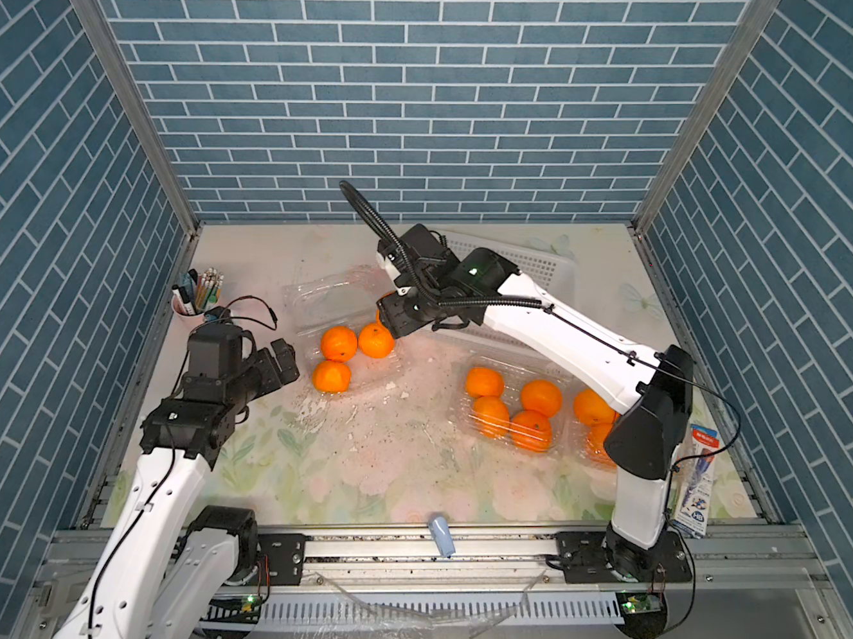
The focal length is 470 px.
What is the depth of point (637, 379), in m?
0.472
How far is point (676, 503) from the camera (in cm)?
80.3
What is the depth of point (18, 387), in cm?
69.6
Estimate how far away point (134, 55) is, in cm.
92.6
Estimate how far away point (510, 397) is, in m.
0.939
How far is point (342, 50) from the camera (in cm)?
91.6
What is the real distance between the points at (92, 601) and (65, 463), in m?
0.500
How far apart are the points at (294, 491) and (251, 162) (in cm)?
72.1
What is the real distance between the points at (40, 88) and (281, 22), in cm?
41.0
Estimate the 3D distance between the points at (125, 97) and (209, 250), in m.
0.384
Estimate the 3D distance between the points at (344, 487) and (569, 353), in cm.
51.8
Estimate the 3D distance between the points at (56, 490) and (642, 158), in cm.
134.8
